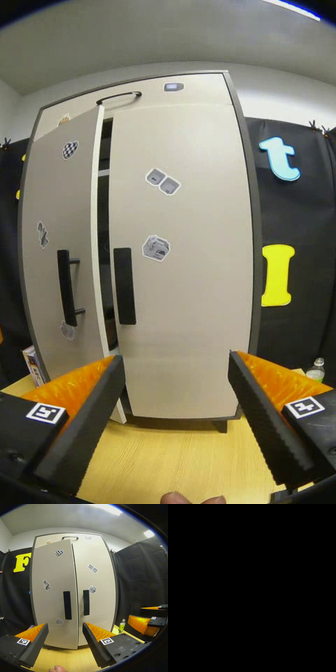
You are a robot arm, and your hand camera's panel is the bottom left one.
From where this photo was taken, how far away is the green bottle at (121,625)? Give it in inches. That's 23.8 inches.
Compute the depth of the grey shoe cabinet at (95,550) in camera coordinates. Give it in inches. Its depth is about 15.9 inches.
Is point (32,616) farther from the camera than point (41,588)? Yes.
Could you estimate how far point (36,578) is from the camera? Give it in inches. The camera is 13.5 inches from point (36,578).
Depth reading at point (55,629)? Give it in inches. Estimated at 13.7 inches.
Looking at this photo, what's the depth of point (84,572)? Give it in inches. Around 14.7 inches.
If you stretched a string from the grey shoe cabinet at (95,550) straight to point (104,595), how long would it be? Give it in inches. 11.8 inches
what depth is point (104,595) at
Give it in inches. 15.6 inches, roughly.
